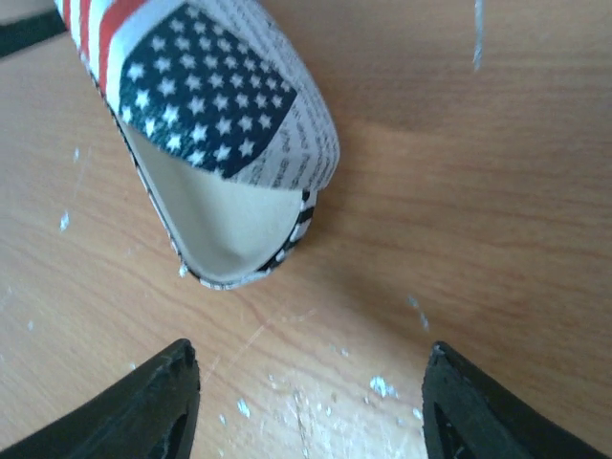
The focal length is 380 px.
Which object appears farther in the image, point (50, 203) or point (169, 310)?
point (50, 203)

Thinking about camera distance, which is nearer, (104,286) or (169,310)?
(169,310)

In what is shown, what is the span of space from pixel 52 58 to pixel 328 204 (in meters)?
0.214

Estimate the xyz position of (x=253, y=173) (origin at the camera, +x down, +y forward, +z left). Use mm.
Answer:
(-11, 74, 10)

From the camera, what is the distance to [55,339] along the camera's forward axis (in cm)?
20.9

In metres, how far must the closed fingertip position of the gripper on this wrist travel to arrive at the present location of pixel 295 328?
0.032

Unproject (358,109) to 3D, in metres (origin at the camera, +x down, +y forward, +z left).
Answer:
(-0.038, 0.119, -0.017)

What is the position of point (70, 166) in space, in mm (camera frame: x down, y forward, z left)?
(-34, 209, 133)

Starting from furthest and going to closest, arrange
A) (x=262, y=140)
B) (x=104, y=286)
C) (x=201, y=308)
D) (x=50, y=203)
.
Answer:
(x=50, y=203) → (x=104, y=286) → (x=201, y=308) → (x=262, y=140)

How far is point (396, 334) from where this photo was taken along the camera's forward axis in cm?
11.0

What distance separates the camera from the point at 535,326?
0.301ft

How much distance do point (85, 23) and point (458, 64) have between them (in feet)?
0.297

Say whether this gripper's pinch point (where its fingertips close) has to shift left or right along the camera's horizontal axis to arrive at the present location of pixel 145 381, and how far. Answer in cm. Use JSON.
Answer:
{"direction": "left", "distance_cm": 3.1}

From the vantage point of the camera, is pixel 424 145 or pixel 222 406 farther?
pixel 222 406

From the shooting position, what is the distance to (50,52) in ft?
0.742

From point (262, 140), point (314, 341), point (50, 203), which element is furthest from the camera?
point (50, 203)

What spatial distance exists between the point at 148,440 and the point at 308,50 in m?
0.122

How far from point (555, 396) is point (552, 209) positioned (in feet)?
0.148

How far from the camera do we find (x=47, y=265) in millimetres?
218

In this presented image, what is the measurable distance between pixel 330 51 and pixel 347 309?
85 millimetres

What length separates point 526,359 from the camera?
9.3 cm

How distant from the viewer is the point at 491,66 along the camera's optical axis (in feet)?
0.326

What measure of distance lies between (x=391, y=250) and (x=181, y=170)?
9.1cm

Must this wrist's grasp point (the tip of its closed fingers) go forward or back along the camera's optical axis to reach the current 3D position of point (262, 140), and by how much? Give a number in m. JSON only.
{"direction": "back", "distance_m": 0.024}

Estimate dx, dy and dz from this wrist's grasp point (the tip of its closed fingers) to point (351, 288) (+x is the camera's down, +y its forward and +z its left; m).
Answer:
(-0.014, 0.022, -0.013)

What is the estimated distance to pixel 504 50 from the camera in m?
0.098

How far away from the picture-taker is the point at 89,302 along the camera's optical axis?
193mm
